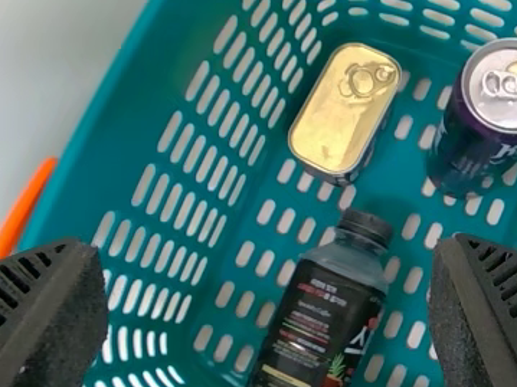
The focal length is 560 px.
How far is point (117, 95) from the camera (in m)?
0.267
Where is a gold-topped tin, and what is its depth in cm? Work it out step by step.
Pixel: (346, 112)
Endpoints: (312, 170), (374, 50)
Apparent size = √((374 - 312)² + (170 - 50)²) = 135 px
Actual size ≈ 10.3 cm
Distance = focal length · actual size / apparent size = 560 · 10.3 / 135 = 42.7 cm
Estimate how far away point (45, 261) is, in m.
0.110
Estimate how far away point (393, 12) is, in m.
0.442
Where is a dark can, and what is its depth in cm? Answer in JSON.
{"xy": [497, 118], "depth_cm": 29.7}
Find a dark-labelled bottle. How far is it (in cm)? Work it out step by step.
Pixel: (313, 345)
Endpoints: (277, 311), (363, 348)
Apparent size = √((363 - 277)² + (348 - 311)²) = 94 px
Actual size ≈ 6.1 cm
Distance = focal length · actual size / apparent size = 560 · 6.1 / 94 = 36.3 cm
